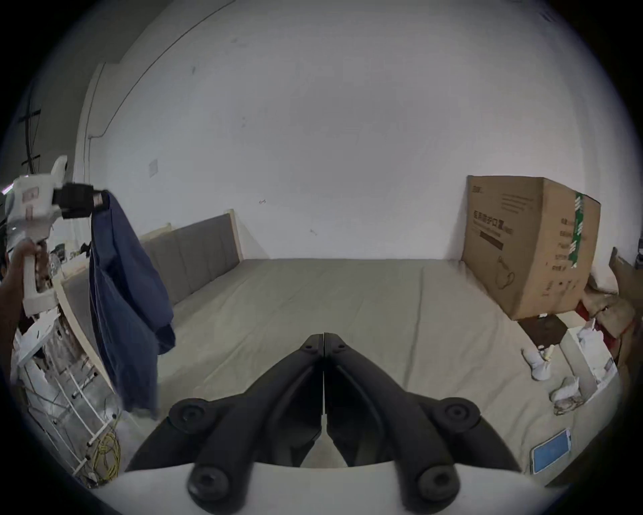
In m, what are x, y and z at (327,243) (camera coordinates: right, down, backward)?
(0.034, -0.086, -1.176)

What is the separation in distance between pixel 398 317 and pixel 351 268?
17.76 inches

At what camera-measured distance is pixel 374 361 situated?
0.440 meters

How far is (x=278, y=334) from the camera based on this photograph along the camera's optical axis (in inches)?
22.77

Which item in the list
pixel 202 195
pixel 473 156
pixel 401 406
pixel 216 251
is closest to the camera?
pixel 401 406

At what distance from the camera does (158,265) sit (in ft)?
2.288

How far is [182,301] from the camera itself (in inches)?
31.73

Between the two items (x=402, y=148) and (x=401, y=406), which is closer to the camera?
(x=401, y=406)

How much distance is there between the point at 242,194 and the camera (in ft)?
3.925

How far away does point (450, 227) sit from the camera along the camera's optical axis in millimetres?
939

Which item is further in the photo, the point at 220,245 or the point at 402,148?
the point at 220,245

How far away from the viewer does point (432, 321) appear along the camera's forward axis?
539mm

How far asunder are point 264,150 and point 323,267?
826 millimetres

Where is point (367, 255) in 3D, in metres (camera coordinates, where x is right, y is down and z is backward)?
(0.283, -0.013, -1.136)

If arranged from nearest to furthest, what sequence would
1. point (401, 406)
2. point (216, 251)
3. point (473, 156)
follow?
point (401, 406)
point (473, 156)
point (216, 251)

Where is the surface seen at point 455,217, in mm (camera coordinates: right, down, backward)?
(776, -234, -912)

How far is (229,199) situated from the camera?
1236 mm

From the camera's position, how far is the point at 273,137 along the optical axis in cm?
100.9

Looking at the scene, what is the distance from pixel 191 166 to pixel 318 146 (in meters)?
1.097

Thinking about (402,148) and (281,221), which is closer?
(402,148)

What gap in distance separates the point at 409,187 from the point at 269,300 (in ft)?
3.023

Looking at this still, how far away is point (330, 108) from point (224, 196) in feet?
3.081

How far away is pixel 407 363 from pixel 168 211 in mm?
2153
